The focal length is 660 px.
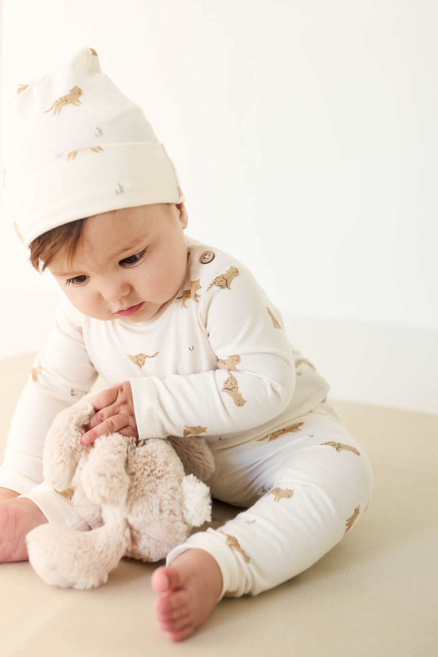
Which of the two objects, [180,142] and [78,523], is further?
[180,142]

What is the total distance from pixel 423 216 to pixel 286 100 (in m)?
0.67

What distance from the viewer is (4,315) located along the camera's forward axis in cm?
243

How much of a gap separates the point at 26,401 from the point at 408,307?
5.70 feet

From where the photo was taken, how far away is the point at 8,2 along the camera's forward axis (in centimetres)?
303

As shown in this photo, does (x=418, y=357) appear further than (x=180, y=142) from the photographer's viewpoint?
No

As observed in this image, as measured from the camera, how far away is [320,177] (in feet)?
8.01

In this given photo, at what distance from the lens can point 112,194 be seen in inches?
27.2

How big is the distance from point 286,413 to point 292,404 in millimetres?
15

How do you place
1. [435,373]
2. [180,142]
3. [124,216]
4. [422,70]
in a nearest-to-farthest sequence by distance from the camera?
[124,216], [435,373], [422,70], [180,142]

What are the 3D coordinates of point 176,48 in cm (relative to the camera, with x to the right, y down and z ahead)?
(-17, -112, 263)

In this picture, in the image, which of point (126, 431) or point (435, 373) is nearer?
point (126, 431)

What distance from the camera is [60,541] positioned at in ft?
2.10

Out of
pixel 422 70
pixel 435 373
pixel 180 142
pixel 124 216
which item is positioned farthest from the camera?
pixel 180 142

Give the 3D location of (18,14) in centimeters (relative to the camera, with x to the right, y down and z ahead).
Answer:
(-92, -144, 301)

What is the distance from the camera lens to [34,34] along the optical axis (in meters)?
2.99

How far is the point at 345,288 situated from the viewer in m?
2.44

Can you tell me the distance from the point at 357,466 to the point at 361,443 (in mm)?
394

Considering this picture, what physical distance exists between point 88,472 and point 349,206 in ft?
6.34

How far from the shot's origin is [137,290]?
741 millimetres

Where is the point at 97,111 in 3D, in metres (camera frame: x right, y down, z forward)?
(-0.13, -0.24, 0.71)

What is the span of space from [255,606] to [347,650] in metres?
0.10

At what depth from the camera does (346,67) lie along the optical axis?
2.31 meters
